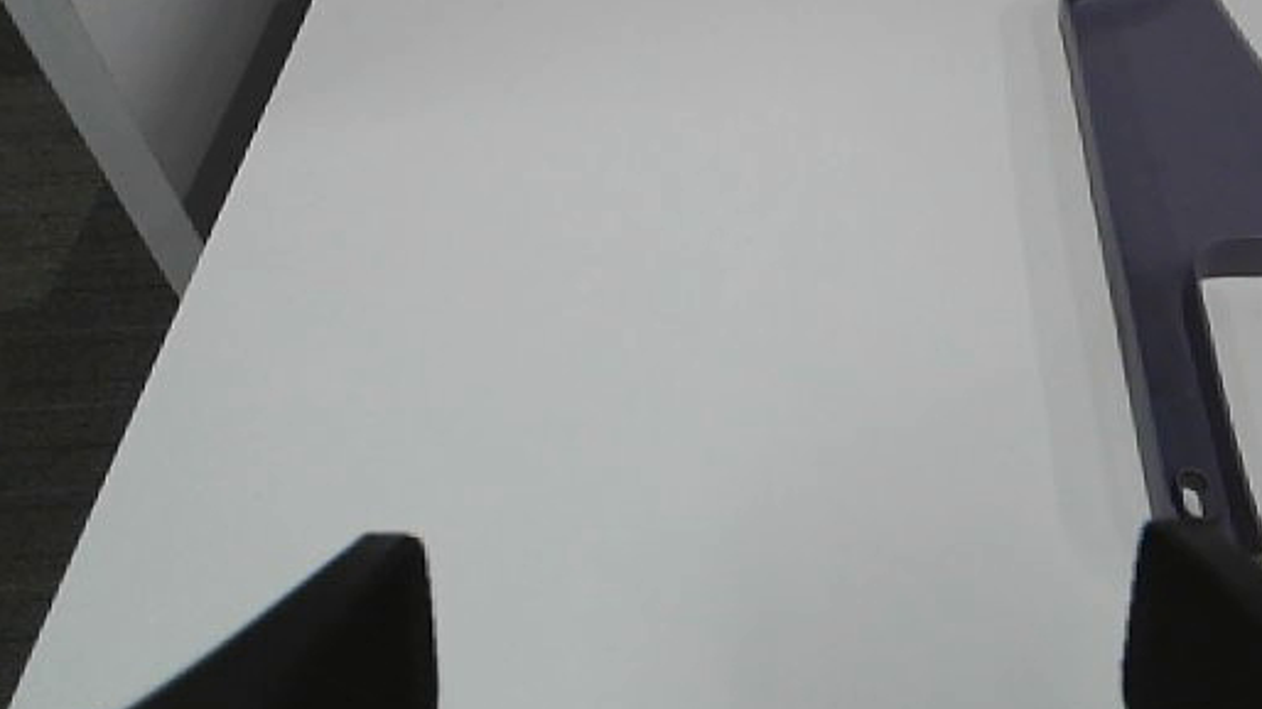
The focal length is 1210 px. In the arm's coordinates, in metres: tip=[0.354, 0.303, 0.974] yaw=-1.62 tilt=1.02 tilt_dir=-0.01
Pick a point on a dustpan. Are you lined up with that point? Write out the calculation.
Dustpan: at (1211, 199)
Where the gripper would land if lowered vertically: below the image
Error right in the image ≈ 0.175 m
Error up in the image ≈ 0.292 m
Image right, in the arm's axes = (cos(yaw), sin(yaw)) = (cos(-1.62), sin(-1.62)) = (-0.049, -0.999)
Image up, in the arm's axes = (-sin(yaw), cos(yaw)) = (0.999, -0.049)
Move = error right · image right + error up · image up = 0.175 · (-0.049, -0.999) + 0.292 · (0.999, -0.049) = (0.283, -0.189) m
Target = tip + move = (0.354, 0.303) + (0.283, -0.189) = (0.637, 0.114) m
Distance to move = √(0.283² + (-0.189)²) = 0.340 m
Lined up (within 0.02 m)? 0.340 ≥ 0.02, so no
